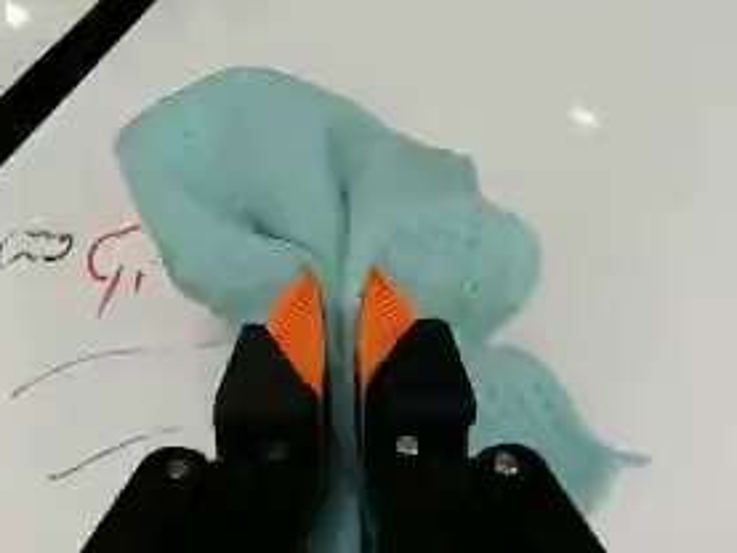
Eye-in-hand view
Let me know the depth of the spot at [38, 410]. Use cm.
28.9
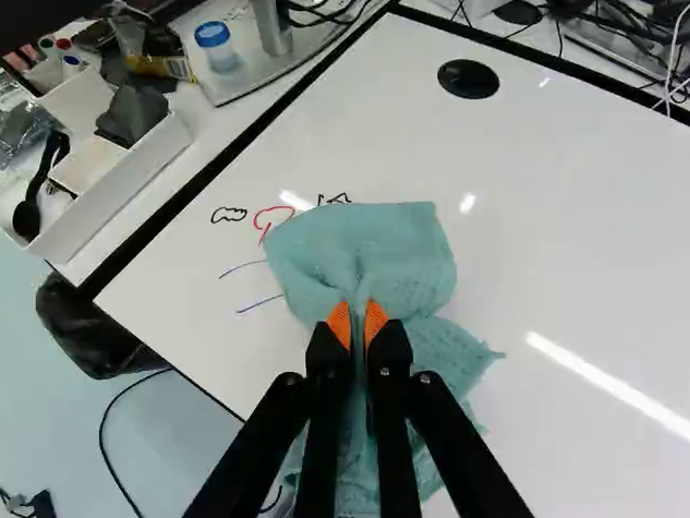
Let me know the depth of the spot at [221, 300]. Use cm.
25.3
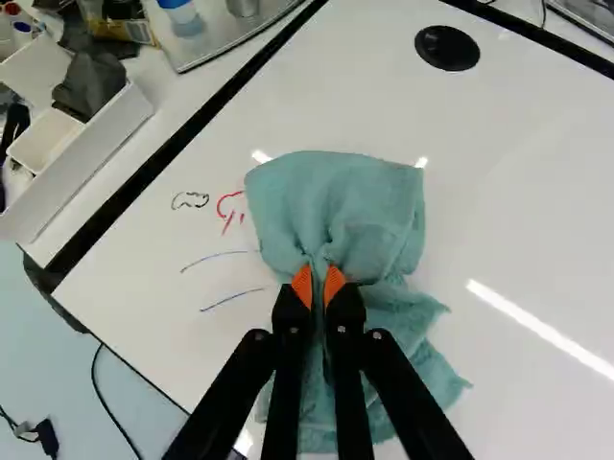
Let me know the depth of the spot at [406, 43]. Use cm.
30.7
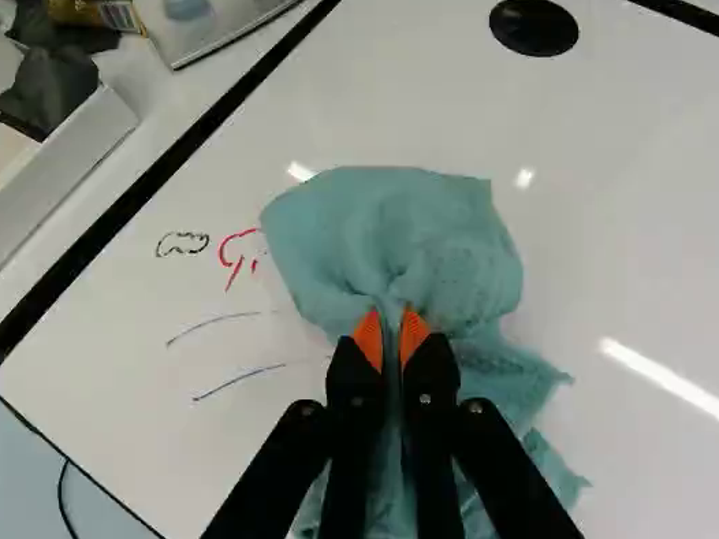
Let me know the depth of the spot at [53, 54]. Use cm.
31.1
